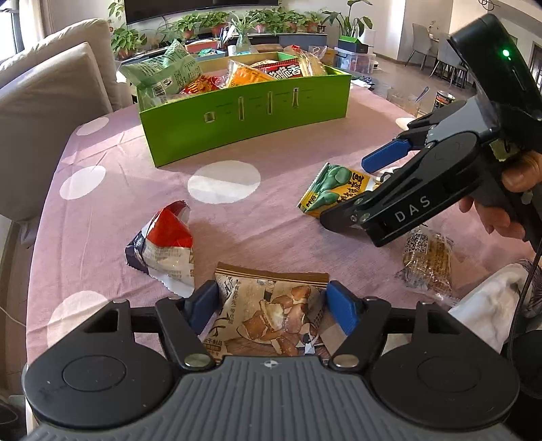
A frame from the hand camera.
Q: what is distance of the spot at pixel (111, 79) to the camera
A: 50.1 centimetres.
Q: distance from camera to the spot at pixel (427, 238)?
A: It's roughly 17.0 centimetres from the lens.
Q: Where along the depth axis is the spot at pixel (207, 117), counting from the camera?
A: Its depth is about 25.1 centimetres.
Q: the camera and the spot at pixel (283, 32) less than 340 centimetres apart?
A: Yes
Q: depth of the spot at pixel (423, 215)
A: Somewhere near 11.7 centimetres.
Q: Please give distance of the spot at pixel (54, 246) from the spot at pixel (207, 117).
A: It comes to 21.3 centimetres.
